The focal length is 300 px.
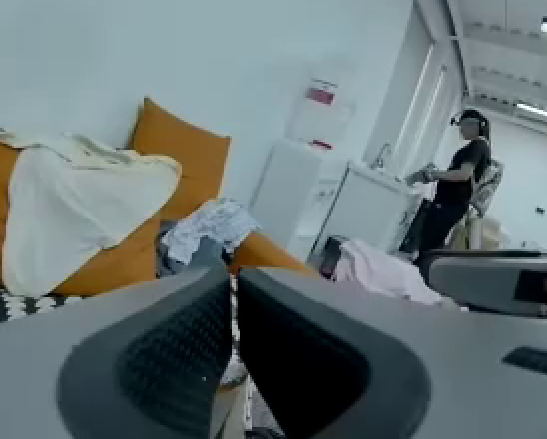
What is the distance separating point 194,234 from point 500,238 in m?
4.39

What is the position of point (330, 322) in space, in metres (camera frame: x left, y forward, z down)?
(-0.015, 0.084, 0.028)

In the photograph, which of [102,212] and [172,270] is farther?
[172,270]

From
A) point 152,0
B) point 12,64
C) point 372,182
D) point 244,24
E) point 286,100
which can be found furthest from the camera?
point 372,182

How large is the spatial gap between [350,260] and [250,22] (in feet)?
3.51

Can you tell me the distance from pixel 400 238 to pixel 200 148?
7.455ft

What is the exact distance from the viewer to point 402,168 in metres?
4.04

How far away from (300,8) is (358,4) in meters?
0.59

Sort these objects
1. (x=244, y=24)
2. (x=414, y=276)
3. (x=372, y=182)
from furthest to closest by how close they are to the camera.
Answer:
(x=372, y=182)
(x=414, y=276)
(x=244, y=24)

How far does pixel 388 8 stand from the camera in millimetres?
1781

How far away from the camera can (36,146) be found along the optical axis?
0.57 m

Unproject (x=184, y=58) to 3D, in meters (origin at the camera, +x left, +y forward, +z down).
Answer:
(0.302, 0.899, -0.542)

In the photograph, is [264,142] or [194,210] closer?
[194,210]

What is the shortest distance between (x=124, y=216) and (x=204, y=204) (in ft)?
1.09

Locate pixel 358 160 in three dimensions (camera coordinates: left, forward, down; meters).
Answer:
(-0.693, 2.413, -0.452)

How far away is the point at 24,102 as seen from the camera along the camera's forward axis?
0.61 metres

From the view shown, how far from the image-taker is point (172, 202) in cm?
92.9

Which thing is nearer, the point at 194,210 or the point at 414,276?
the point at 194,210

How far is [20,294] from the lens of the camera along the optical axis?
1.723ft

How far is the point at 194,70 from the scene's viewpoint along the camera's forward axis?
0.95 m

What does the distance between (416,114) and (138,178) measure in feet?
12.90

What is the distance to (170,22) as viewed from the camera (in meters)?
0.79

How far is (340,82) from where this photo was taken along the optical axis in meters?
1.29
